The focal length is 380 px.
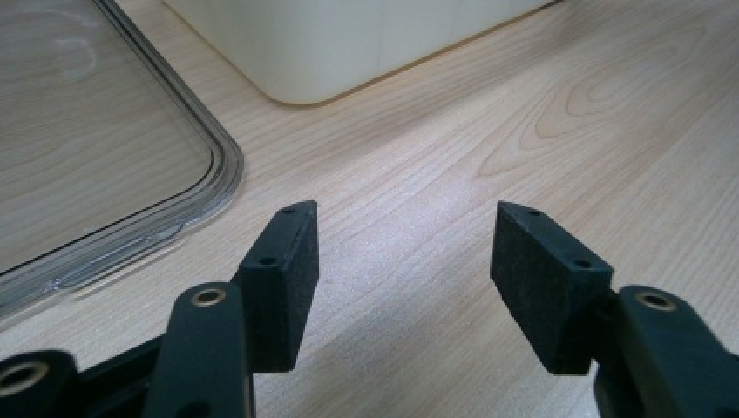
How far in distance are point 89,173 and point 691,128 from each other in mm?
295

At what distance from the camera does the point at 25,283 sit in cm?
12.4

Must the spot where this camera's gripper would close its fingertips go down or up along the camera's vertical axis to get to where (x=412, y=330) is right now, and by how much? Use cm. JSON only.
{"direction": "down", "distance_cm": 3.2}

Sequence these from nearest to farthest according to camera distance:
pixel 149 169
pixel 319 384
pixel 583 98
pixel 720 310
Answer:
pixel 319 384 < pixel 720 310 < pixel 149 169 < pixel 583 98

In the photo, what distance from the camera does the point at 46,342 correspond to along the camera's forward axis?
0.380ft

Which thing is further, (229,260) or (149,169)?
(149,169)

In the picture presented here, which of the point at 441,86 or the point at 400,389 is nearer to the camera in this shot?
the point at 400,389

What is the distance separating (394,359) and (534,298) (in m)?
0.055

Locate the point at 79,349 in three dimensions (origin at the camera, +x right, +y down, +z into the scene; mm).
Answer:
(-89, 43, 115)

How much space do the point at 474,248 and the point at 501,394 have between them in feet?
0.172

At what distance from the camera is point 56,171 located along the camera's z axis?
0.158 meters

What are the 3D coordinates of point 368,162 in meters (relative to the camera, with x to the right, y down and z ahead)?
(-0.001, -0.021, 0.173)

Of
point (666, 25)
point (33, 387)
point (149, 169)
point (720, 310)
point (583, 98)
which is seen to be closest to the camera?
point (33, 387)

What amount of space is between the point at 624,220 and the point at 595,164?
0.110 ft

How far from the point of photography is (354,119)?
0.192 meters

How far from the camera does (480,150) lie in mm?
182

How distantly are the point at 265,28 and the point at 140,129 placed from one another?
7.6 cm

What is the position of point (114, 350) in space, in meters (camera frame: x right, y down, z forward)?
(-0.078, 0.043, 0.115)

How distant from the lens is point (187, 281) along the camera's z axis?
5.16 inches

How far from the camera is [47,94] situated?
0.622 ft

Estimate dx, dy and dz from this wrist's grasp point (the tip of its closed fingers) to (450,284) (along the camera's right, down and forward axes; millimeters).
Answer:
(19, 20, 23)

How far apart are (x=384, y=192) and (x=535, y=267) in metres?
0.089

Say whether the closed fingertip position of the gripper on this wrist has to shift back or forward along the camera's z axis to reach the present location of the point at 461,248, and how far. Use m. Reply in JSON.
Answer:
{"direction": "forward", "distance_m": 0.032}

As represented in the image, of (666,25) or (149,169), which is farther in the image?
(666,25)

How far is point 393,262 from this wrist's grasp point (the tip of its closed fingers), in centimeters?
3.0

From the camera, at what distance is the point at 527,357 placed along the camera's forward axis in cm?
12.1

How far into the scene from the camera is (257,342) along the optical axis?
7.4 centimetres
